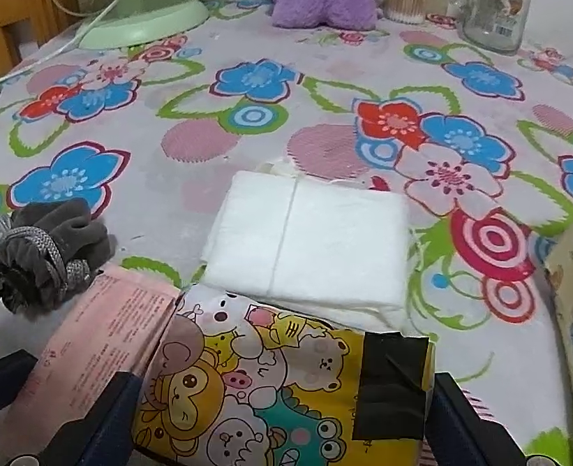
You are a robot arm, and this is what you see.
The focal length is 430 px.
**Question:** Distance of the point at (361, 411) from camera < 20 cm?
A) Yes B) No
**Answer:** A) Yes

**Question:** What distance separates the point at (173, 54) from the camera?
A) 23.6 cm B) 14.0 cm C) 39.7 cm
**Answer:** C) 39.7 cm

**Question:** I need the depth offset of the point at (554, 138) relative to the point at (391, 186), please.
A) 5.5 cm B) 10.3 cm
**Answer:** A) 5.5 cm

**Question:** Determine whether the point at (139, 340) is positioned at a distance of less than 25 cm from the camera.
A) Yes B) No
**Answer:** A) Yes

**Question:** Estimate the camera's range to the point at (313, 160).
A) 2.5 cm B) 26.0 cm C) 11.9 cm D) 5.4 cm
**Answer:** B) 26.0 cm

